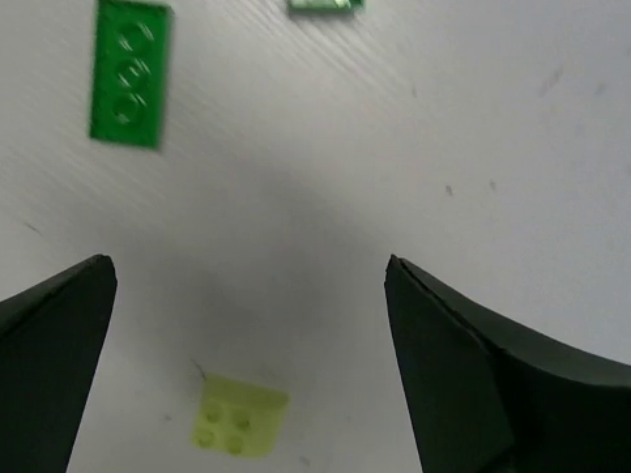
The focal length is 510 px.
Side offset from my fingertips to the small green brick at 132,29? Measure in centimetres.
left by 5.6
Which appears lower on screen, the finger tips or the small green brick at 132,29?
the finger tips
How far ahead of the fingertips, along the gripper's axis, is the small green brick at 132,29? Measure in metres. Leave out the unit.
0.125
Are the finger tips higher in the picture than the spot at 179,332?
yes
